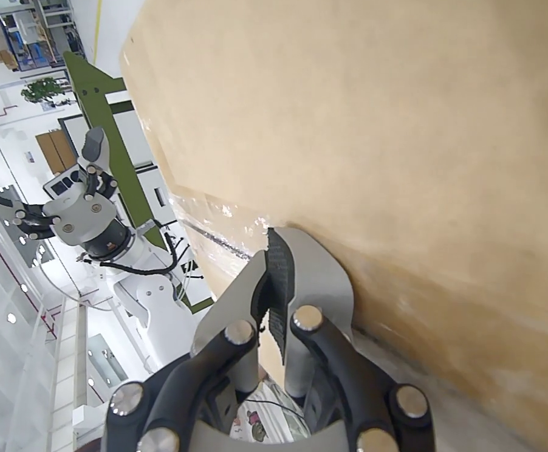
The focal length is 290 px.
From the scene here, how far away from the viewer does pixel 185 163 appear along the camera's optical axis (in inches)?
6.67

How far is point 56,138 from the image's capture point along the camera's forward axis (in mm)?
1405

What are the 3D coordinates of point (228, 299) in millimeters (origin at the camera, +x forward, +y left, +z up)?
(98, 16, -25)

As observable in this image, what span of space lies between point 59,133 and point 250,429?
155.1 cm

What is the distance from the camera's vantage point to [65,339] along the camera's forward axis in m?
5.80

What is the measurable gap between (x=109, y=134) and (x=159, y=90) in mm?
640

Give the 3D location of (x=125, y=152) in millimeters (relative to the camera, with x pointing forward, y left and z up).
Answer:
(711, 359, 176)

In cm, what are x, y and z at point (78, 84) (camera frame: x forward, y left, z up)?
(64.9, 43.2, 31.1)

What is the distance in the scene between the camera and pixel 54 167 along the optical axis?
1.39 meters

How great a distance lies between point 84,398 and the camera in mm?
5222

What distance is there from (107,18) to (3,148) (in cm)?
394.5

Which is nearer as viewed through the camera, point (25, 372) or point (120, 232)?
point (120, 232)

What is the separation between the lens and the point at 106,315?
6012mm

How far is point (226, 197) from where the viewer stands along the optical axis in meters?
0.14

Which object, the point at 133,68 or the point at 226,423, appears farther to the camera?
the point at 133,68

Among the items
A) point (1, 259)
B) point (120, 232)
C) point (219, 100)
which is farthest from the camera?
point (1, 259)

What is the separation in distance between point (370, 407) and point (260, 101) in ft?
0.28

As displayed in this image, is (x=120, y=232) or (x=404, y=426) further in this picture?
(x=120, y=232)

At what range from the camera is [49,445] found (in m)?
4.42

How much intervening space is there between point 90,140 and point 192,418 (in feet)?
1.18

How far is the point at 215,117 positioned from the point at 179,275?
14.31 inches

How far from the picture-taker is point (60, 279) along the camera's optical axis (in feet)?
19.19

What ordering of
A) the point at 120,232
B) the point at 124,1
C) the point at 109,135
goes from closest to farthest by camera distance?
the point at 120,232
the point at 109,135
the point at 124,1
